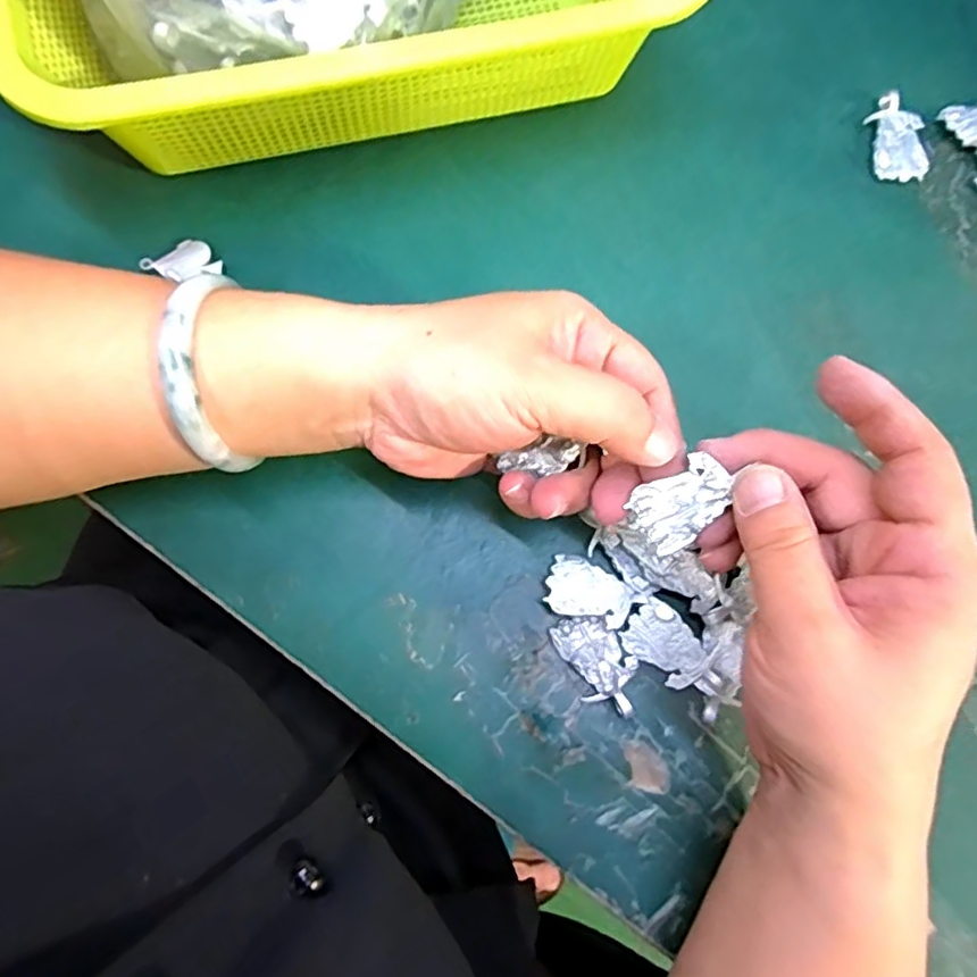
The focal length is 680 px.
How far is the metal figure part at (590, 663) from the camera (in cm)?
26.5
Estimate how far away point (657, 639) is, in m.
0.262
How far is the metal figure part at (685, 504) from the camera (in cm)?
22.6
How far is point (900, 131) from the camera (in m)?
0.316
